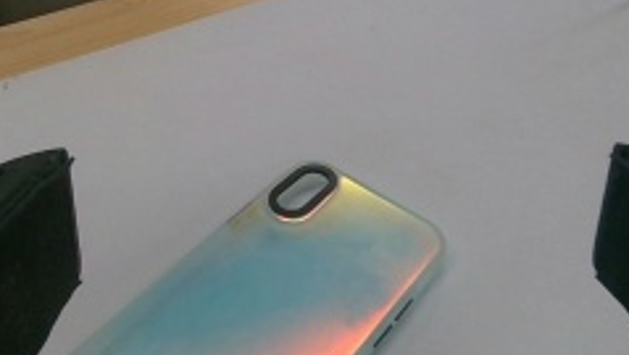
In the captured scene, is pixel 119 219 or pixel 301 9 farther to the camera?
pixel 301 9

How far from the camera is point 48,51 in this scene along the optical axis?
14.18 inches

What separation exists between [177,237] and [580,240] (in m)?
0.163

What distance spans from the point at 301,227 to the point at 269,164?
4.0cm

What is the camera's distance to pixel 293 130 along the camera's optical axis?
0.281m

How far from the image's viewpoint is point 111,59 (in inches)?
12.57

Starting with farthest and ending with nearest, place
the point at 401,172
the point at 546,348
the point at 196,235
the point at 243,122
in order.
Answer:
the point at 243,122 > the point at 401,172 > the point at 196,235 > the point at 546,348

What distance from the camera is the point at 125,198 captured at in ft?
0.826

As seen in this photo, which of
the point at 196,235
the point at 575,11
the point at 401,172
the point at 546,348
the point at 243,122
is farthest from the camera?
the point at 575,11

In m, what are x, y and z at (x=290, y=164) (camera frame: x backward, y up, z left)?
(-0.265, 0.006, 0.012)

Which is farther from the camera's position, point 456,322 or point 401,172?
point 401,172

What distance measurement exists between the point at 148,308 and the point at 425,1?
252 millimetres

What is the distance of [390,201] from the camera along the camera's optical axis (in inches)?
9.77

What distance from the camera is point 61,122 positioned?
0.934 feet

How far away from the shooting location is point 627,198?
3.55 inches

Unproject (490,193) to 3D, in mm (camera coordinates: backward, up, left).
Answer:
(-253, -6, -75)

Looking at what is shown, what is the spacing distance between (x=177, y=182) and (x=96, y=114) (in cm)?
6.9

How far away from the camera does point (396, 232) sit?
0.238m

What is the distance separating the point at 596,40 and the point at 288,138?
0.188 meters

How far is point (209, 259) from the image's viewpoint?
22.8 cm

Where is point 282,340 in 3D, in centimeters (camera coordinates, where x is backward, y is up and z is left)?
(-20.8, -5.8, 1.2)

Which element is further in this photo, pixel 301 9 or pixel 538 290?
pixel 301 9

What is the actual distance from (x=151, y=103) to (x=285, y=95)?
0.232ft
